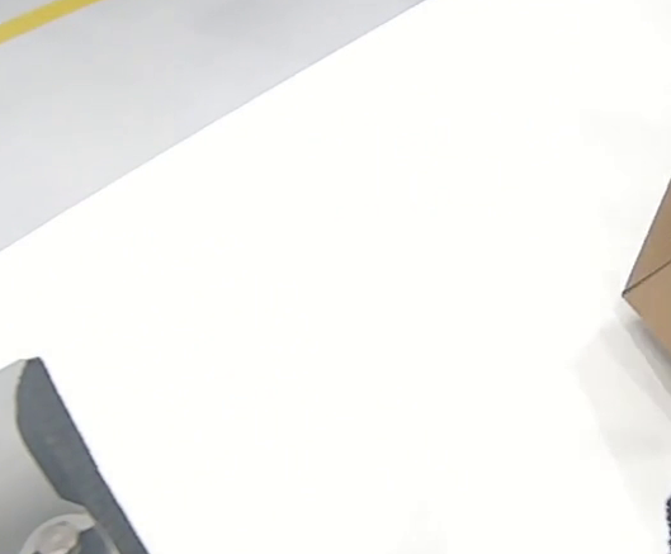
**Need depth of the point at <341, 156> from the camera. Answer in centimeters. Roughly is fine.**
About 38 centimeters from the camera.

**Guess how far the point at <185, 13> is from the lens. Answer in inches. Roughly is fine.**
I'd estimate 73 inches.

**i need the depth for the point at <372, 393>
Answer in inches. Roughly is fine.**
About 10 inches.

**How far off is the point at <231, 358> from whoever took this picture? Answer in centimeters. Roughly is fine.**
The point at <231, 358> sits about 28 centimeters away.

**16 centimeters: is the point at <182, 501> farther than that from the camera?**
yes

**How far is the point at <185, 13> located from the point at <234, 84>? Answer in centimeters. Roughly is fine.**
Somewhere around 40 centimeters.

